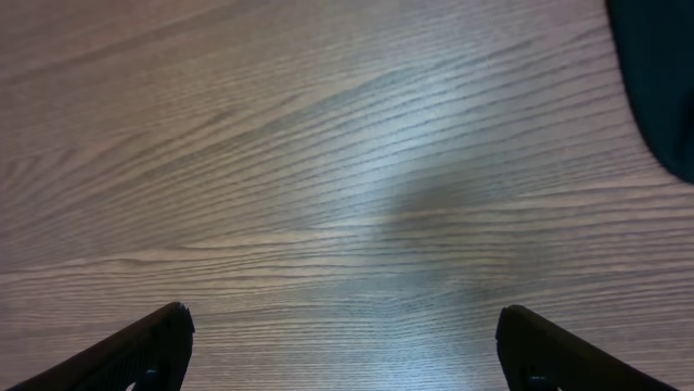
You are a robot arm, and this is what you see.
Q: Would moving the gripper 400 mm in its pointing direction leave it still before the black garment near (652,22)? Write 1 for yes and 0 for no.
A: 0
Q: What's the horizontal offset of the black garment from the tool tip in this view? Measure in millimeters. No need to be exact.
A: 217 mm right.
Q: Where does the black garment lie vertically with respect to the gripper's line of approach, according to the wrist camera? Measure in millimeters. No need to be exact.
A: Offset is 79 mm up.
